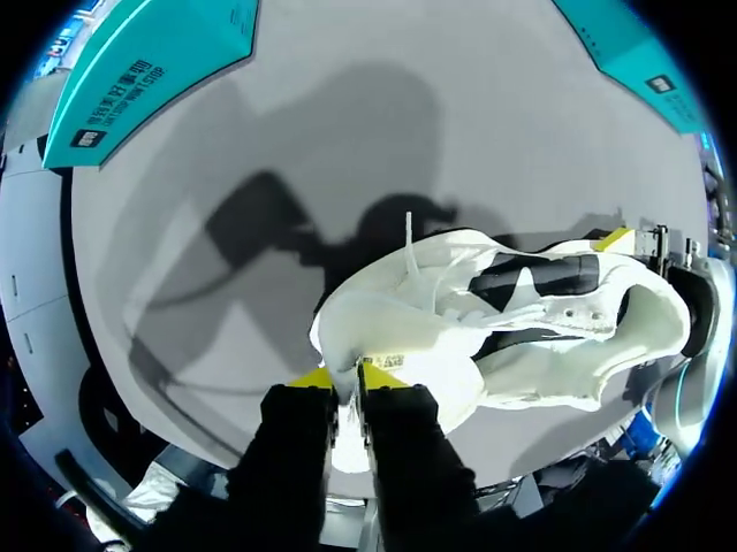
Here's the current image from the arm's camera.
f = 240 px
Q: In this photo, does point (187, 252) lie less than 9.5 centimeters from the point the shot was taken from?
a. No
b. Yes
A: a
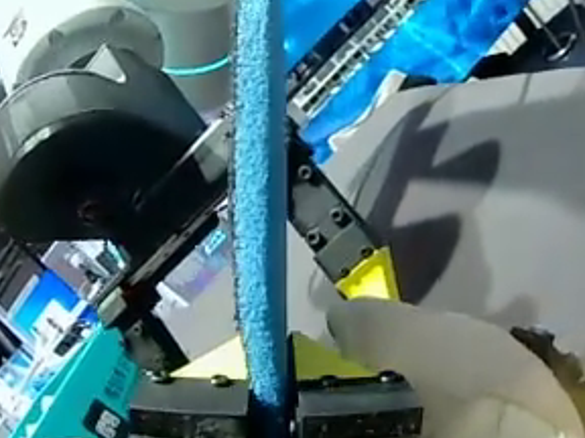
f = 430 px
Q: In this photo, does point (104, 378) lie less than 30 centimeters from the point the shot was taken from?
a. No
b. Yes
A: a
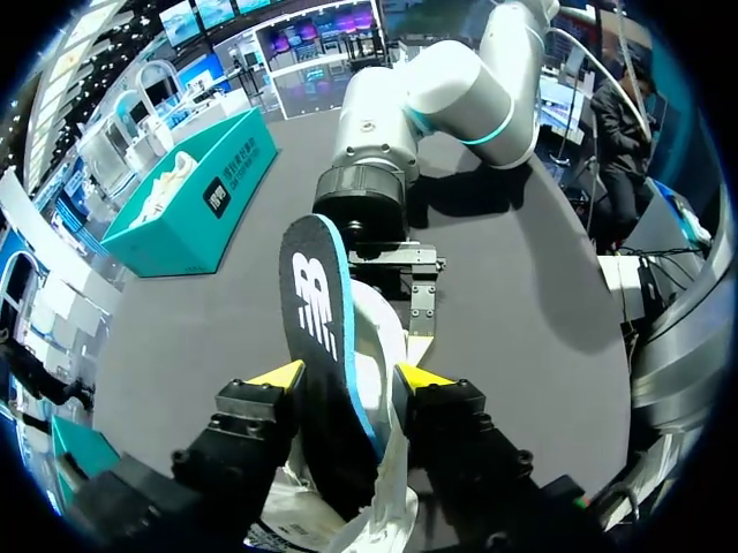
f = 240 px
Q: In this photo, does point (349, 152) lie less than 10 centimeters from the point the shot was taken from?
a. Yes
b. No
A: b
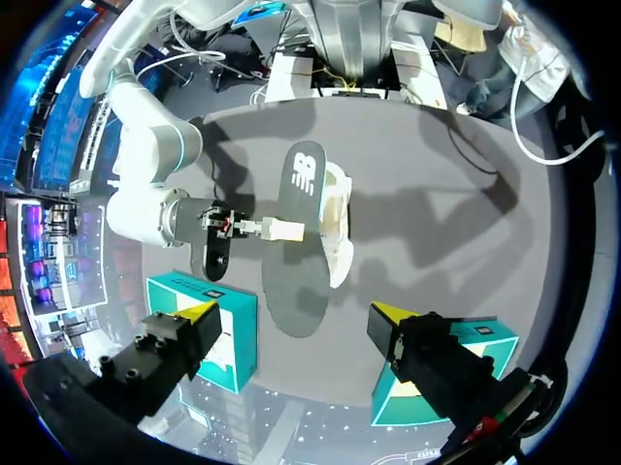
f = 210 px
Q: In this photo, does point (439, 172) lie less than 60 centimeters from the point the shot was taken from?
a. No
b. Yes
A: b
